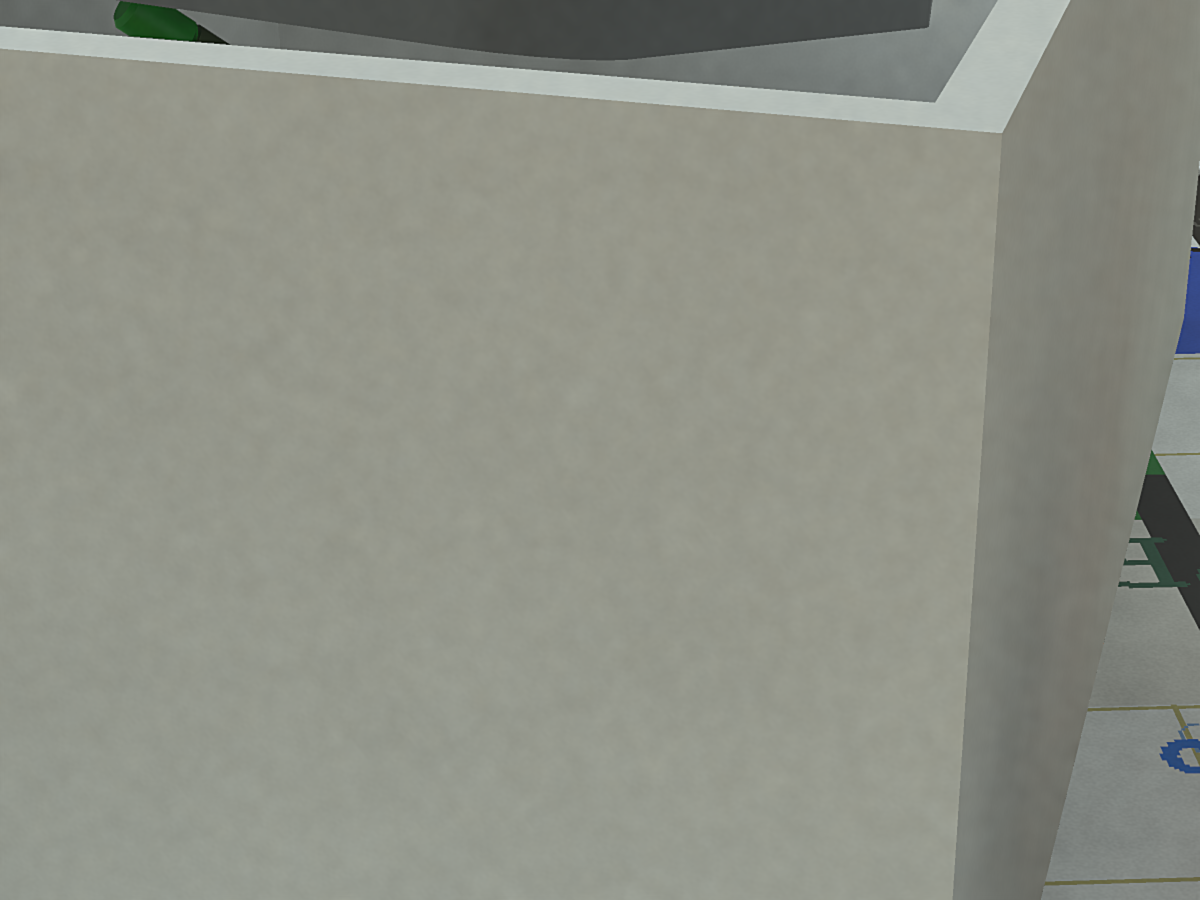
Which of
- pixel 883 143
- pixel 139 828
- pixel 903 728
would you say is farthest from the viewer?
pixel 139 828

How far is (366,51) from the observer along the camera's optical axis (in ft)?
2.215

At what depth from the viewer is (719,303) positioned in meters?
0.262

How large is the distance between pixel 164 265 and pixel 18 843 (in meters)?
0.090

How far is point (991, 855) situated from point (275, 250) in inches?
4.95

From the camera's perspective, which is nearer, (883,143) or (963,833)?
(883,143)

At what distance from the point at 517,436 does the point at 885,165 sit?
0.054 meters

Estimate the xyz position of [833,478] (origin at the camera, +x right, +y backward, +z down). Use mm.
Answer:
(25, -267, 3)

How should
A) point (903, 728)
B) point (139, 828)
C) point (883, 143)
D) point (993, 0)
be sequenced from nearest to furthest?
1. point (883, 143)
2. point (903, 728)
3. point (139, 828)
4. point (993, 0)

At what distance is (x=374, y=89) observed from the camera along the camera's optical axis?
26.4cm

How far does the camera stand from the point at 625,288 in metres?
0.265

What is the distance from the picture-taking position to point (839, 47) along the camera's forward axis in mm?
634

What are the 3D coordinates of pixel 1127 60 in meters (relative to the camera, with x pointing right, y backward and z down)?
(0.082, -0.378, -0.060)

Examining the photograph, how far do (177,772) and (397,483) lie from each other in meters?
0.056

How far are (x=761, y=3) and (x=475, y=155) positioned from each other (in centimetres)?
16.7

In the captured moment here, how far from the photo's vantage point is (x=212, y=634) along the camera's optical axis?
0.989 ft

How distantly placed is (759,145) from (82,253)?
83 mm

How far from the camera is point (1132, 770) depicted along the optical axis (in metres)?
0.450

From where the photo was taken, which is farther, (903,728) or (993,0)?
(993,0)

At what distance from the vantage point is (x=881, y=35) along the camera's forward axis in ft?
2.066

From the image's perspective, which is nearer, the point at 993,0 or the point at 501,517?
the point at 501,517

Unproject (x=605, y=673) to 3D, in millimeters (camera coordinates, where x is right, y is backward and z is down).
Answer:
(1, -287, 26)

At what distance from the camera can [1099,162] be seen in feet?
1.159
